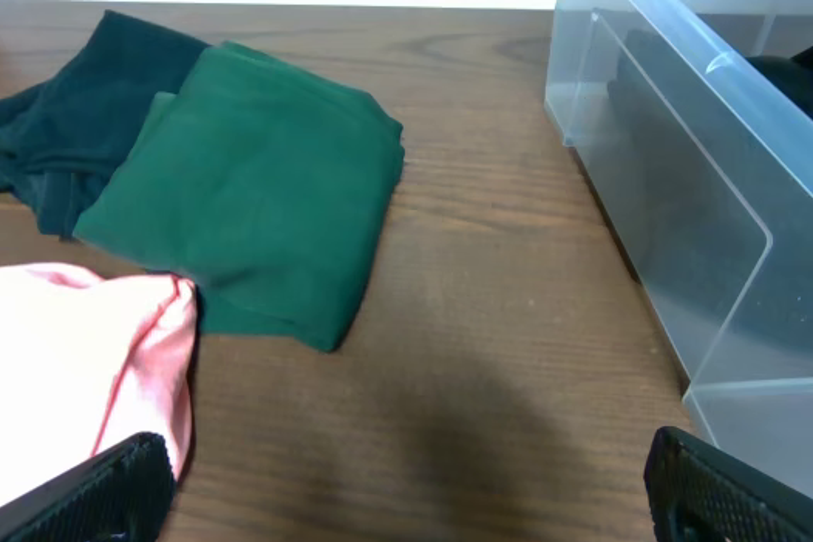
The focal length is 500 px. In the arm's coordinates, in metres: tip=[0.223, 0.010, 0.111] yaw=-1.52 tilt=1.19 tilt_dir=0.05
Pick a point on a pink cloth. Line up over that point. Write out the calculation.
Pink cloth: at (44, 348)
Spot straight below the gripper: below the picture
Offset right in the picture ≈ -0.141 m
Offset up in the picture ≈ 0.074 m
Picture right, in the arm's axes = (cos(yaw), sin(yaw)) = (cos(-1.52), sin(-1.52)) = (0.051, -0.999)
Picture up, in the arm's axes = (-sin(yaw), cos(yaw)) = (0.999, 0.051)
Move = offset right × picture right + offset up × picture up = -0.141 × (0.051, -0.999) + 0.074 × (0.999, 0.051) = (0.067, 0.145) m
Goal = tip + move = (0.223, 0.010) + (0.067, 0.145) = (0.290, 0.155) m
Distance to move = √(0.067² + 0.145²) = 0.160 m
Lined up before moving (within 0.02 m)? 0.160 ≥ 0.02, so no
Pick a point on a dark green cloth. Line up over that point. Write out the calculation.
Dark green cloth: at (243, 203)
Spot straight below the gripper: below the picture
Offset right in the picture ≈ -0.072 m
Offset up in the picture ≈ 0.147 m
Picture right, in the arm's axes = (cos(yaw), sin(yaw)) = (cos(-1.52), sin(-1.52)) = (0.051, -0.999)
Picture up, in the arm's axes = (-sin(yaw), cos(yaw)) = (0.999, 0.051)
Move = offset right × picture right + offset up × picture up = -0.072 × (0.051, -0.999) + 0.147 × (0.999, 0.051) = (0.143, 0.079) m
Goal = tip + move = (0.223, 0.010) + (0.143, 0.079) = (0.366, 0.089) m
Distance to move = √(0.143² + 0.079²) = 0.163 m
Lined up before moving (within 0.02 m)? 0.163 ≥ 0.02, so no
